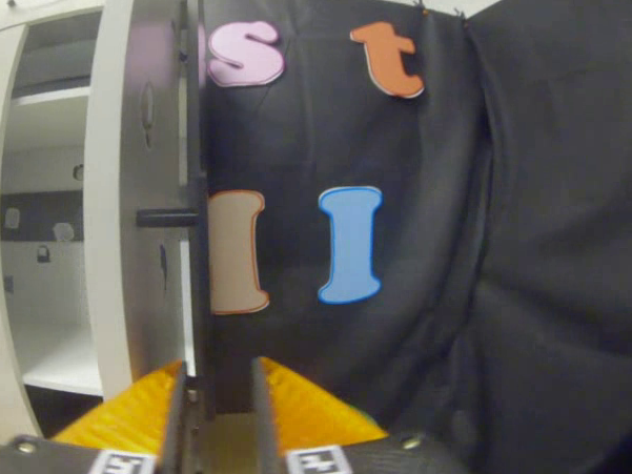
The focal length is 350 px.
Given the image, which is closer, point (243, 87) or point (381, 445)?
point (381, 445)

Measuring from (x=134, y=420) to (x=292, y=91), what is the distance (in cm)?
81.6

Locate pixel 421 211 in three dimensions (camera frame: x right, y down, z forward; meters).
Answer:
(0.275, -0.069, 0.839)

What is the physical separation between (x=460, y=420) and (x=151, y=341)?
1137 mm

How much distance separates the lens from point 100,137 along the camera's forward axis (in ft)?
0.380

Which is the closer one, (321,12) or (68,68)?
(68,68)

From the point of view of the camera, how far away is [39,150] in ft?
1.694

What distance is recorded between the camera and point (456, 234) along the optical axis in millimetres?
856

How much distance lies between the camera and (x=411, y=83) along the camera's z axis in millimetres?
820

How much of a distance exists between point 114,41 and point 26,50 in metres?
0.498

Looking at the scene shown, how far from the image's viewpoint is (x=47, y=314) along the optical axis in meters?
0.555

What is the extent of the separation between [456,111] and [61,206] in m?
1.033

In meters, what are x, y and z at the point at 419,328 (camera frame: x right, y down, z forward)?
(0.300, 0.282, 0.882)

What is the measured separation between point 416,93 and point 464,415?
3.615 feet

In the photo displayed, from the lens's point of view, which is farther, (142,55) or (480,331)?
(480,331)

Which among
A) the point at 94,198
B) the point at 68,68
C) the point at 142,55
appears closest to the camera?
the point at 94,198

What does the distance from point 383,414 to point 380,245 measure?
608 mm

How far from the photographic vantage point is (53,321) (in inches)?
21.98

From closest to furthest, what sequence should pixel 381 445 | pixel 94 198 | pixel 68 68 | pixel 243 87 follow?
pixel 381 445, pixel 94 198, pixel 68 68, pixel 243 87

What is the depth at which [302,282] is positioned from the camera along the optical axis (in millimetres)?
786

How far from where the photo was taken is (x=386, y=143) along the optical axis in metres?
0.812

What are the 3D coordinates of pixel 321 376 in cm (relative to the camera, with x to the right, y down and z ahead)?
(3.6, 41.7, 83.0)

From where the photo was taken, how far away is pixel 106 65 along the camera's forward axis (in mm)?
114
